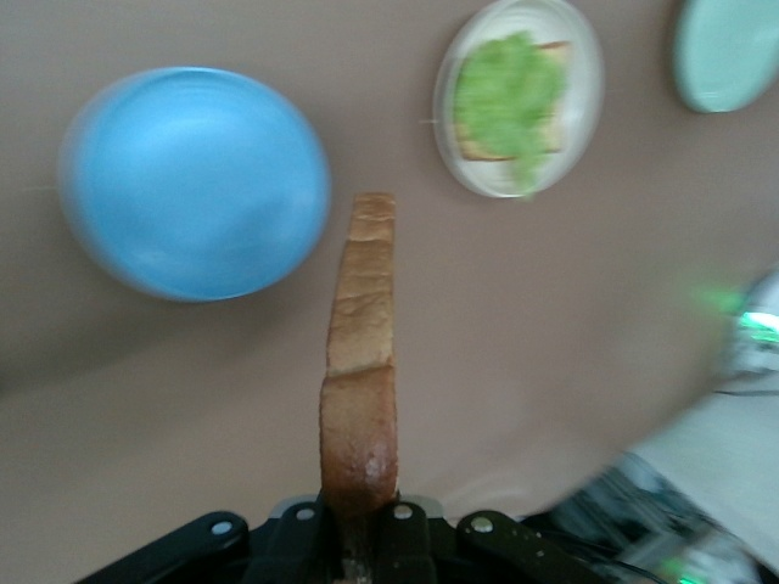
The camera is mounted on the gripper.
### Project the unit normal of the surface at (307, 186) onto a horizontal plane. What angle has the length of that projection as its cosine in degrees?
66

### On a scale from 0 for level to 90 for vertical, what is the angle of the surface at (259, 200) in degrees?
2

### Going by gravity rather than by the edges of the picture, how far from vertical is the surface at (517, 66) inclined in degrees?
79

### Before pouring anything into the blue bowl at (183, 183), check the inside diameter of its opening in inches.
7.5

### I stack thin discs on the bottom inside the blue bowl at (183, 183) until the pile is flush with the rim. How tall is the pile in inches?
0.7

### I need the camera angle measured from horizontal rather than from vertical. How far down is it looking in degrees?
56

